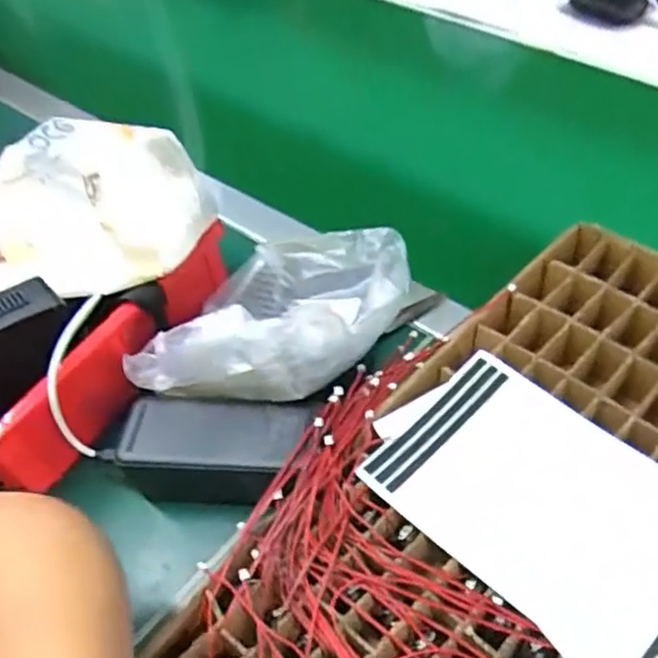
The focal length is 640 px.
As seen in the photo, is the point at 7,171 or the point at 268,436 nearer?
the point at 268,436

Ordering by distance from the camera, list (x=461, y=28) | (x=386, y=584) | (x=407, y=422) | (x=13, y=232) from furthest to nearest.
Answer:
(x=461, y=28)
(x=13, y=232)
(x=407, y=422)
(x=386, y=584)

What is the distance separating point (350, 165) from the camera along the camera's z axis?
1.06m

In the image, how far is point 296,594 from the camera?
12.86 inches

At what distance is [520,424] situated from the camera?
0.38 meters

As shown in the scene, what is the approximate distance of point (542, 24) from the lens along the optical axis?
3.857 feet

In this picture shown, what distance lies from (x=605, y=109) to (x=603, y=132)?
0.04 meters

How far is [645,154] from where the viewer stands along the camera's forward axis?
0.99m

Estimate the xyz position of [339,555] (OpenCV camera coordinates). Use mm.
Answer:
(6, 127, 341)

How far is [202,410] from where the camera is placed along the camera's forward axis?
1.382 ft

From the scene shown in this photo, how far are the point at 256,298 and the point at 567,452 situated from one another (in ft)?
0.87

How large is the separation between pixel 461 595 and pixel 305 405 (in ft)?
0.51

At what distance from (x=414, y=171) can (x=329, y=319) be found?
2.741 ft

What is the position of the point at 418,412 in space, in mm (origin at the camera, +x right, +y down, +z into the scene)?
(57, 54, 399)

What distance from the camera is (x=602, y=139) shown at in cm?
101.7

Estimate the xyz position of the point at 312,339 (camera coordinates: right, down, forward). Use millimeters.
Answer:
(-9, 8, 396)

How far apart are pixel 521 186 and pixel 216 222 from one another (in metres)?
0.79

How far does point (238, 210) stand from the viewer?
2.023 feet

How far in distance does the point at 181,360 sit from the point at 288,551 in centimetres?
14.0

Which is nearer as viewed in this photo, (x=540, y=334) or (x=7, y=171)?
(x=540, y=334)

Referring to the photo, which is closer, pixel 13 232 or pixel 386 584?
pixel 386 584

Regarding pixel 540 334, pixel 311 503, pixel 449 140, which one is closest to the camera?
pixel 311 503

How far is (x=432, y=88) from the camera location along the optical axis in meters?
1.04
